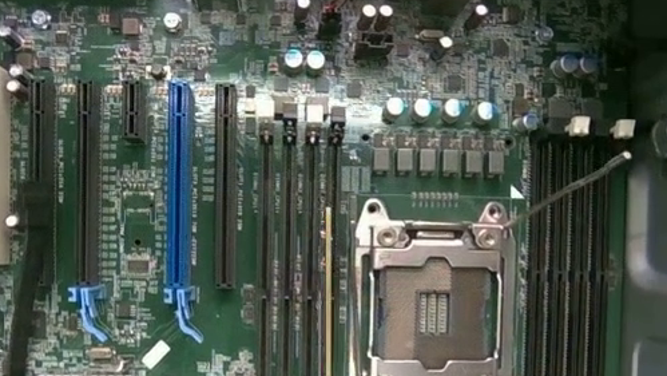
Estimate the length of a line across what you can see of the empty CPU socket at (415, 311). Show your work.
Physical size ~ 7.5 cm
Opposite edges: (356, 310), (515, 313)
Size in pixels = sqrt((515 - 356)**2 + (313 - 310)**2) = 159 px
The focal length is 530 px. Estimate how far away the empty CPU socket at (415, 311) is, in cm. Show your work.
Depth = focal length * physical size / size in pixels = 530 * 7.5 / 159 = 25.0 cm
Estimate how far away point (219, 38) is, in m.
0.24
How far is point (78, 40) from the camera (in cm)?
23.7
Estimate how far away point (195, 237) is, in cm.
24.1
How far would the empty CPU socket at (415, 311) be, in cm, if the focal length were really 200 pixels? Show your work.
Depth = focal length * physical size / size in pixels = 200 * 7.5 / 159 = 9.4 cm
